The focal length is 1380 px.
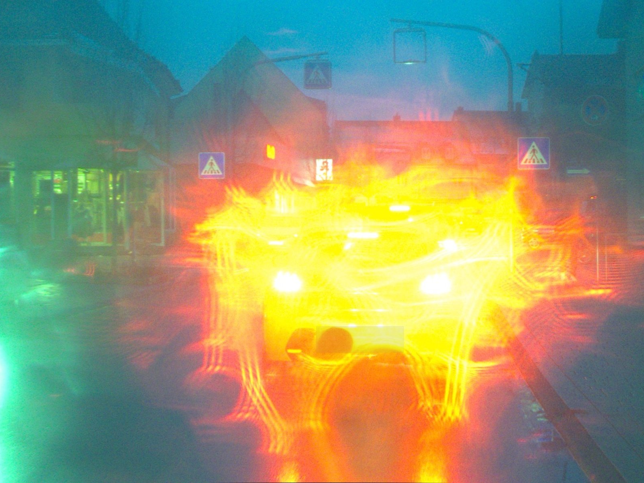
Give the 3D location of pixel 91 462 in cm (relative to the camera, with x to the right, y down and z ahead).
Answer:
(-139, 133, 835)

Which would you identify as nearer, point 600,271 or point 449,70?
point 600,271

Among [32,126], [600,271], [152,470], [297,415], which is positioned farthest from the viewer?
[32,126]

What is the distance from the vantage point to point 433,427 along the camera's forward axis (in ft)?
36.4

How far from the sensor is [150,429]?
32.0ft

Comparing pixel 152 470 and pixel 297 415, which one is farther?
pixel 297 415

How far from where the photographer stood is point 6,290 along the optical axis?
1948 cm

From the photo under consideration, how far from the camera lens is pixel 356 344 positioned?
436 inches

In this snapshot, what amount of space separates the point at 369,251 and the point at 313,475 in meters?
1.86

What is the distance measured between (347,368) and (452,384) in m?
0.86

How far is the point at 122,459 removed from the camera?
339 inches

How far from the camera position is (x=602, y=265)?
2725 cm

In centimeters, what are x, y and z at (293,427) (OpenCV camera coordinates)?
(-23, 148, 1105)

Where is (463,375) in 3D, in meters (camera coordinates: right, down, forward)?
(1.15, 1.08, 11.22)

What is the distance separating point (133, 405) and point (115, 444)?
1811mm

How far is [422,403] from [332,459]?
0.86 m

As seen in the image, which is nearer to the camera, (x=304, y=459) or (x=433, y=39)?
(x=304, y=459)

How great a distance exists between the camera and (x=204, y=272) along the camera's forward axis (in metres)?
39.7

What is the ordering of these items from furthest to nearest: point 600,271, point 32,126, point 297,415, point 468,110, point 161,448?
1. point 32,126
2. point 468,110
3. point 600,271
4. point 297,415
5. point 161,448

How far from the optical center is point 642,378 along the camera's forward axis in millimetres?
12399

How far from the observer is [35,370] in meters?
19.7

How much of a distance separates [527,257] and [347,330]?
2188 centimetres

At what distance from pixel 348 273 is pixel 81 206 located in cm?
3469
